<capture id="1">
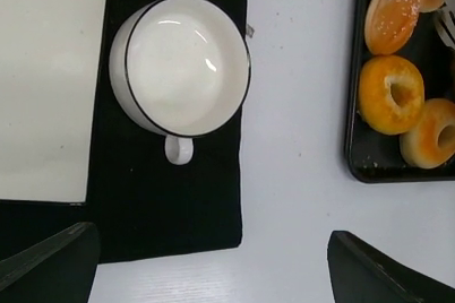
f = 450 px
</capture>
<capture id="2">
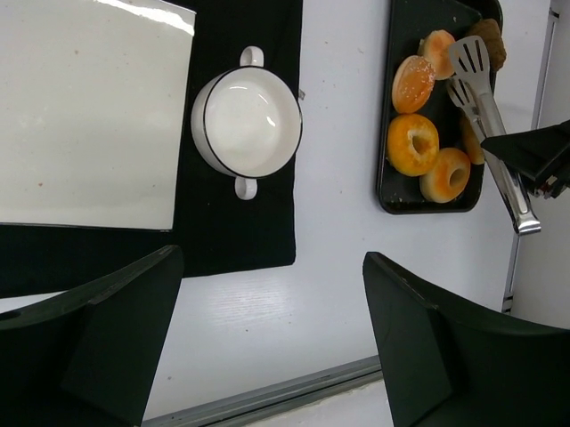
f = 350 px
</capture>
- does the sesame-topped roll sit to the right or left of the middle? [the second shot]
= right
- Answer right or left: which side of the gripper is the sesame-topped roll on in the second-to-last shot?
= right
